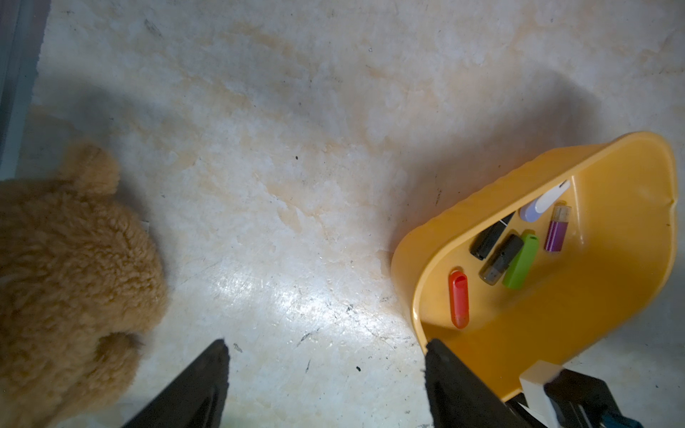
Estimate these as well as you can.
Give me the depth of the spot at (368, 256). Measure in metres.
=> 0.239 metres.
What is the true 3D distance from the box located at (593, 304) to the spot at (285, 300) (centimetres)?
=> 29.0 centimetres.
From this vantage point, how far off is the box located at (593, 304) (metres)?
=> 0.224 metres.
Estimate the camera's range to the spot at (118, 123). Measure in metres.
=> 0.191 metres.
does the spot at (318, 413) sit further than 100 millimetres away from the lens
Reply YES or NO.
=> YES.
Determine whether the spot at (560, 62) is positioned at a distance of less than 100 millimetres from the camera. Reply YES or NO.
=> NO.
